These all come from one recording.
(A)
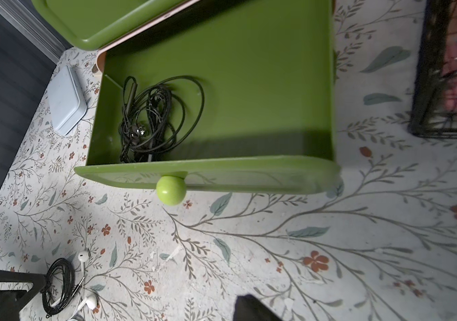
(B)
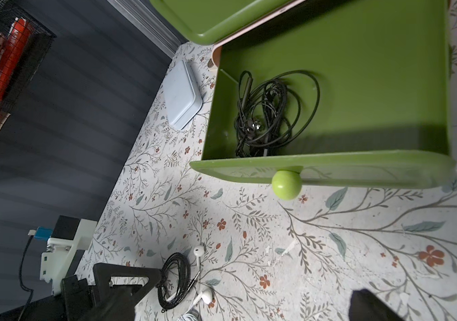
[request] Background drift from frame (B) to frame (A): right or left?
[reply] Left
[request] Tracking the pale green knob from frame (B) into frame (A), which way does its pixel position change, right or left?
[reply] Left
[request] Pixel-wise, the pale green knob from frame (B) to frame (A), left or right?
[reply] Left
